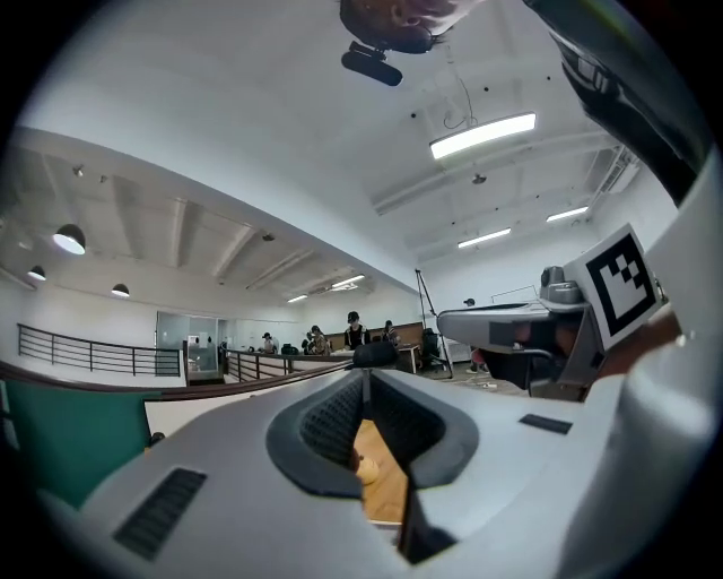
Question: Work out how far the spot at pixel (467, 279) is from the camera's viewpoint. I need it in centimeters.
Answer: It's roughly 392.6 centimeters from the lens.

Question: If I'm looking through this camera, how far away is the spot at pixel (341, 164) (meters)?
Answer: Somewhere near 1.985 meters.

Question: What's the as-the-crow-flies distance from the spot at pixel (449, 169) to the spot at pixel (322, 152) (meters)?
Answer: Estimated: 1.794 meters.

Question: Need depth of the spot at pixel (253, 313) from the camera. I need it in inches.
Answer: It's 169.4 inches away.

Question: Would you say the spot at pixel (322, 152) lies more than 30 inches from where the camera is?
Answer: yes

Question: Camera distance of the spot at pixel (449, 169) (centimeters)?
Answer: Approximately 205.2 centimeters.

